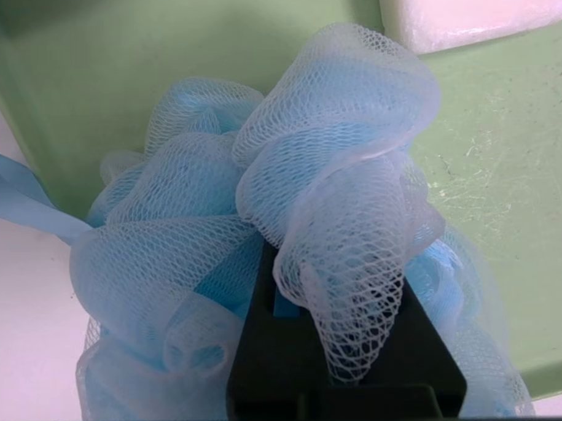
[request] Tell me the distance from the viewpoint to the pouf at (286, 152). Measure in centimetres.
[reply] 12.4 centimetres
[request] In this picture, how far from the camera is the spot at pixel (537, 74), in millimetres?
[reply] 158 millimetres
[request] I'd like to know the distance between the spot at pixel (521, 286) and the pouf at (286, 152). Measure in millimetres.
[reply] 141 millimetres
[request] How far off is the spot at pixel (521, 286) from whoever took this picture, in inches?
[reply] 7.4 inches
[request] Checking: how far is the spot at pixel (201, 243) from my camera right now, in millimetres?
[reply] 136 millimetres
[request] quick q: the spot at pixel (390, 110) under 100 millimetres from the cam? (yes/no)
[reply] no
